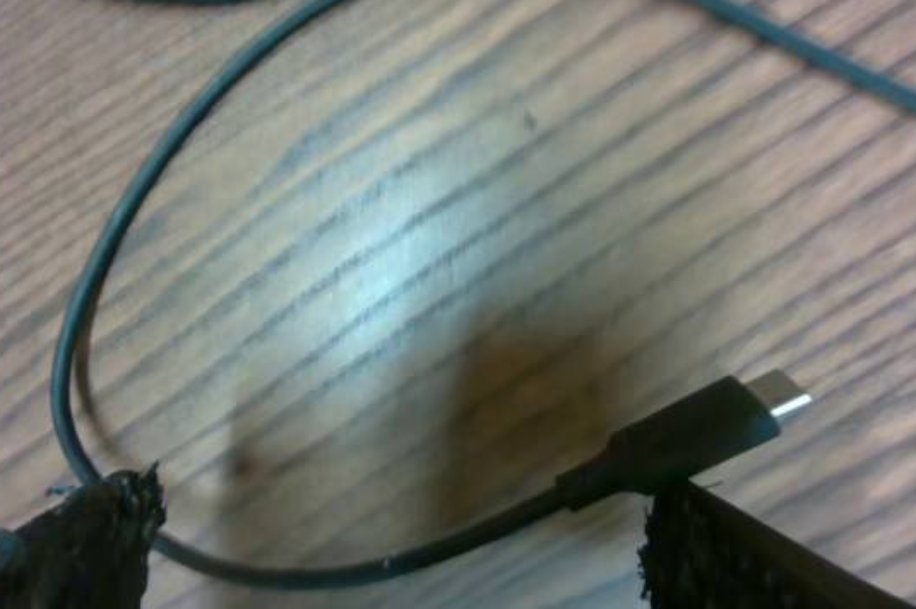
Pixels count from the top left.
### With the gripper opened to 2.4 centimeters, will the black plug fit between the fingers?
[1] Yes [2] No
[1]

### What's the physical length of the black plug?
[1] 3.0 centimeters [2] 5.5 centimeters
[2]

### How far does the black plug lie from the point of view of this shot?
[1] 28.7 centimeters [2] 15.7 centimeters [3] 8.6 centimeters [4] 52.4 centimeters
[3]

